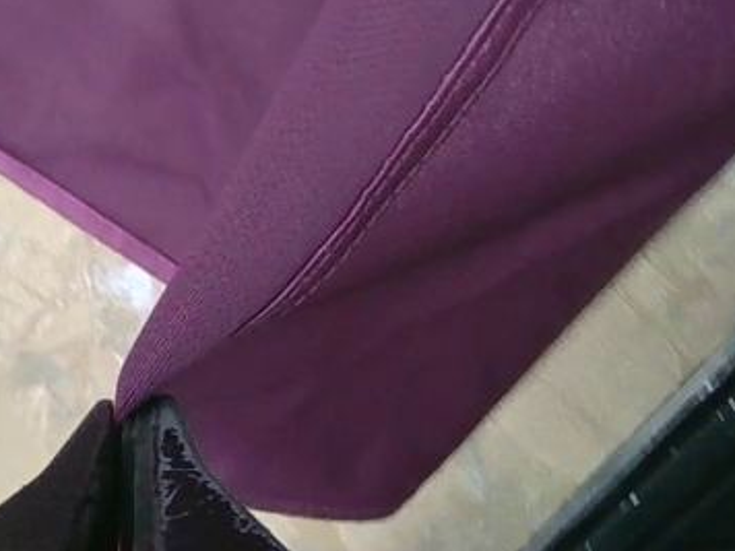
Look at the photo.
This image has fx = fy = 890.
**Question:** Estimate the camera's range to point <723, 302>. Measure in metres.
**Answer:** Approx. 0.265 metres.

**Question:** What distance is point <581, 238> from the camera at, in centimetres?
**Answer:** Approx. 24.6 centimetres.

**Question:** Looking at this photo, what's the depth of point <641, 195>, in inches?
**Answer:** Approx. 9.6 inches.

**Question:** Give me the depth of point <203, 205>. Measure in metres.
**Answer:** Approx. 0.260 metres.

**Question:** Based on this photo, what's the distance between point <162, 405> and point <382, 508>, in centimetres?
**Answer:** Approx. 15.9 centimetres.

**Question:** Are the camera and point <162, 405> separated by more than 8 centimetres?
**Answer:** Yes.

